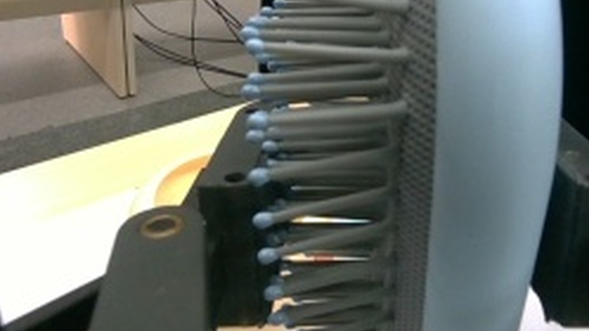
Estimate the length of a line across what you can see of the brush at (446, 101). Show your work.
Real size ≈ 4.7 cm
Edge pixels: (256, 101), (559, 101)
Size in the image = 559 - 256 = 303 px
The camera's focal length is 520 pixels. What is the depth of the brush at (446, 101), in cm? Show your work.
Depth = focal length · real size / size in the image = 520 · 4.7 / 303 = 8.1 cm
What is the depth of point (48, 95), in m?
1.714
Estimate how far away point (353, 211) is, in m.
0.082
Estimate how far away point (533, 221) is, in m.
0.068
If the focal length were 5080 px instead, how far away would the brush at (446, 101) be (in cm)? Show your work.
Depth = focal length · real size / size in the image = 5080 · 4.7 / 303 = 78.8 cm
